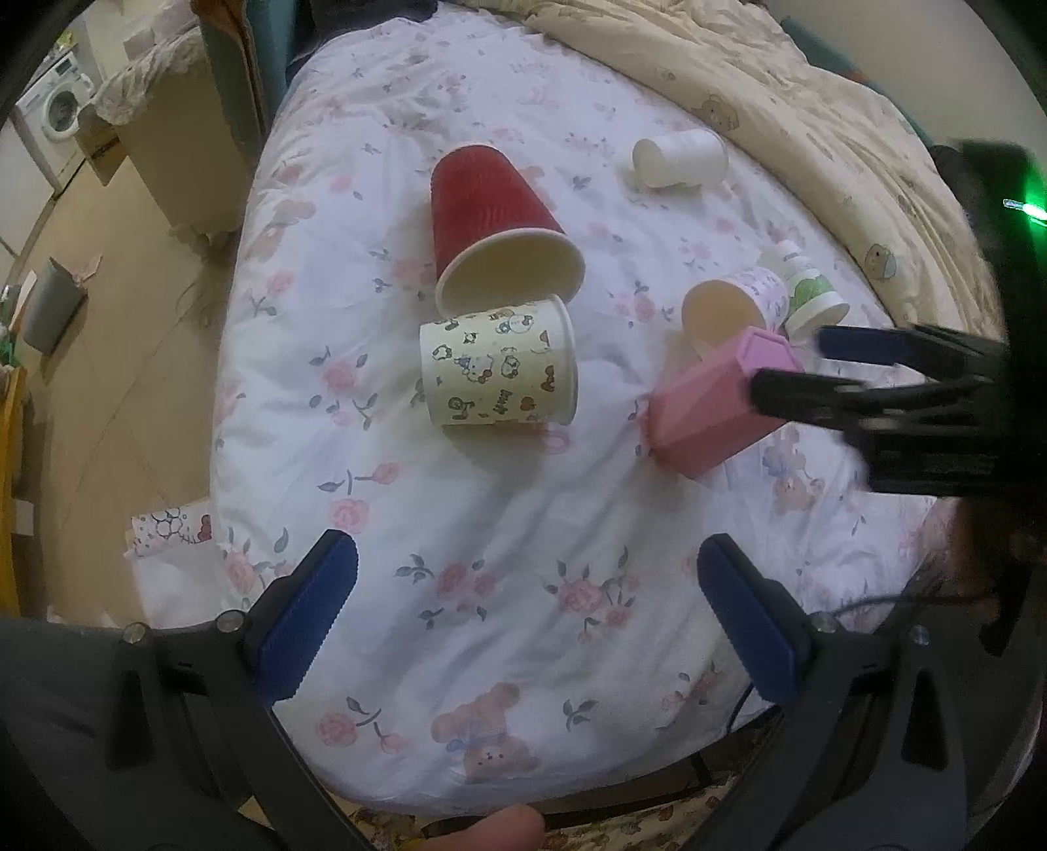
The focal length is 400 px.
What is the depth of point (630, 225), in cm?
30.8
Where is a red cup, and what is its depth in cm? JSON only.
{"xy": [503, 249], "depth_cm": 18.7}
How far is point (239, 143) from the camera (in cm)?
31.1
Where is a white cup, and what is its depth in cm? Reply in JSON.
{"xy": [692, 158], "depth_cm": 29.9}
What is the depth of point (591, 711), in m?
0.173
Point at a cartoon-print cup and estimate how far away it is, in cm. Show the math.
Pixel: (503, 364)
Opposite edges: (423, 375), (575, 358)
Size in the image = √((575 - 423)² + (375 - 358)²) = 153 px
Physical size ≈ 7.0 cm
Distance from the camera = focal length · physical size / size in the image = 400 · 7.0 / 153 = 18.3 cm
